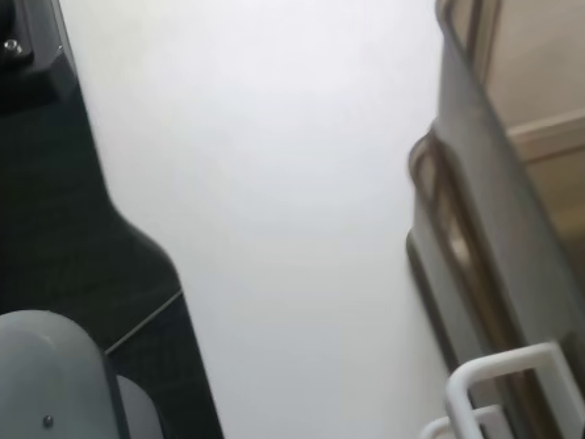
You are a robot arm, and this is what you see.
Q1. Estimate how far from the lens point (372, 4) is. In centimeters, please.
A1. 47.2cm

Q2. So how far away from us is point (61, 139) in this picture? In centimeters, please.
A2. 143.5cm

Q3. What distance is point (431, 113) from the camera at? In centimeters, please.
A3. 43.8cm

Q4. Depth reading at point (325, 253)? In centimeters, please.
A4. 40.9cm

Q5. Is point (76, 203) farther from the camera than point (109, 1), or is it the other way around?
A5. Point (76, 203)

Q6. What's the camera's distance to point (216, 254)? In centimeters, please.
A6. 41.5cm

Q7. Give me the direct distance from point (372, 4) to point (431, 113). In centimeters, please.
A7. 8.1cm

